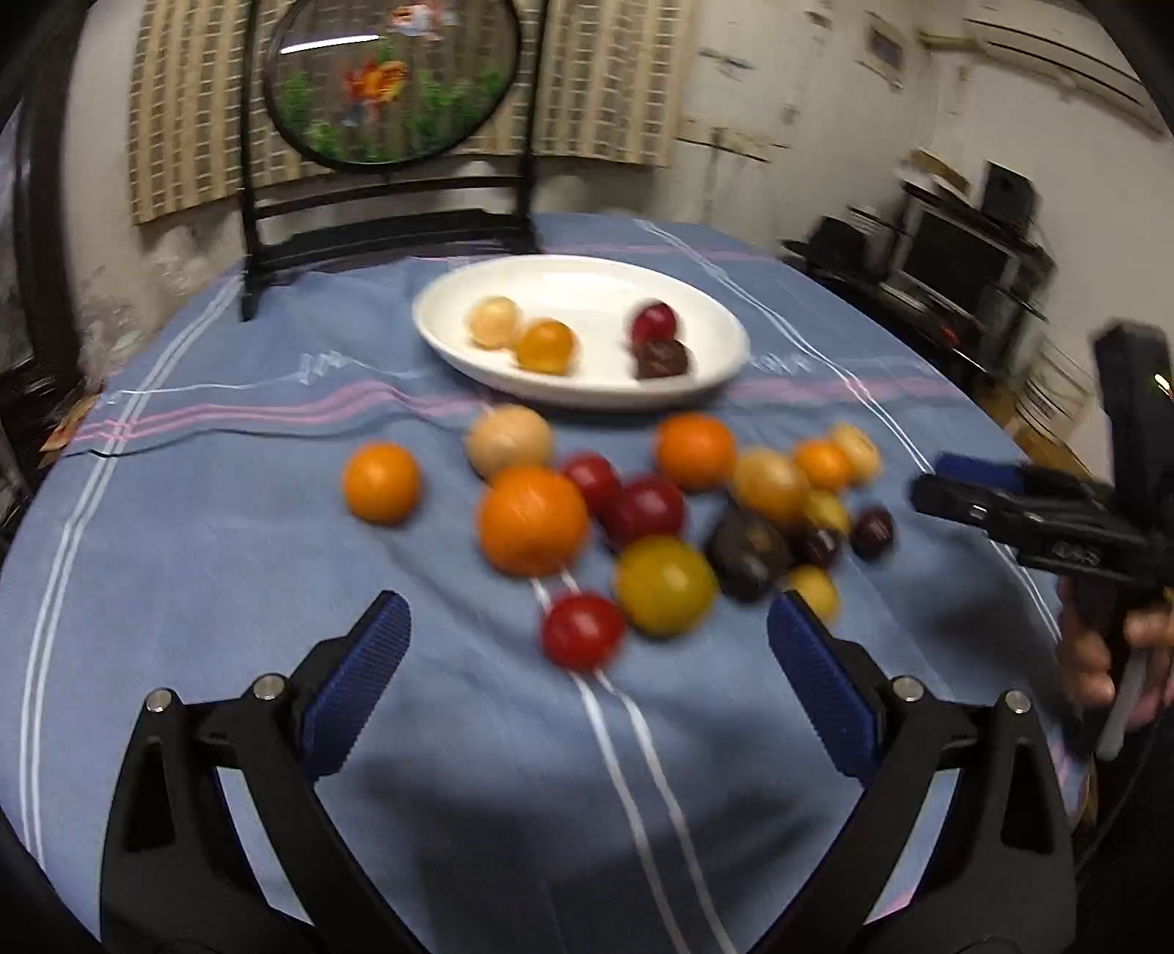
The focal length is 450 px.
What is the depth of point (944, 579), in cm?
20.2
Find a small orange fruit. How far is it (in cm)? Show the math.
Location: (532, 518)
Edges: (477, 521), (588, 521)
Span in pixels = 588 - 477 = 111 px
Actual span ≈ 4.5 cm
Distance = focal length * actual span / span in pixels = 450 * 4.5 / 111 = 18.2 cm
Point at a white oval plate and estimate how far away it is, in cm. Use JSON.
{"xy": [593, 296], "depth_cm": 41.0}
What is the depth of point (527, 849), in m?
0.103
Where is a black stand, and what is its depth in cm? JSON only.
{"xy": [507, 230], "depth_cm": 50.0}
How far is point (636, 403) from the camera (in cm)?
26.3
